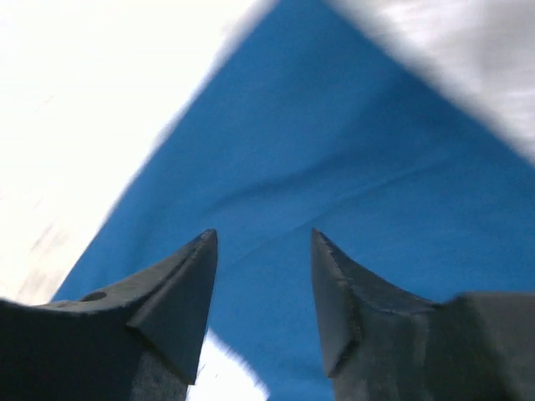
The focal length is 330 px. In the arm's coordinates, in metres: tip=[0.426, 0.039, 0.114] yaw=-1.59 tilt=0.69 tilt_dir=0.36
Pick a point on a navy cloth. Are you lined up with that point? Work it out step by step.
Navy cloth: pixel (311, 133)
Spot straight below the gripper: (308, 193)
Gap right in the picture ≈ 0.001 m
Gap up in the picture ≈ 0.044 m
Picture right, in the arm's axes = (cos(yaw), sin(yaw)) = (cos(-1.59), sin(-1.59)) = (-0.019, -1.000)
Picture up, in the arm's axes = (-sin(yaw), cos(yaw)) = (1.000, -0.019)
Move = gap right × picture right + gap up × picture up = 0.001 × (-0.019, -1.000) + 0.044 × (1.000, -0.019) = (0.044, -0.002) m
New position = tip + move = (0.426, 0.039) + (0.044, -0.002) = (0.470, 0.037) m
Length of the move = √(0.044² + (-0.002)²) = 0.044 m
Lined up (within 0.02 m)? 0.044 ≥ 0.02, so no
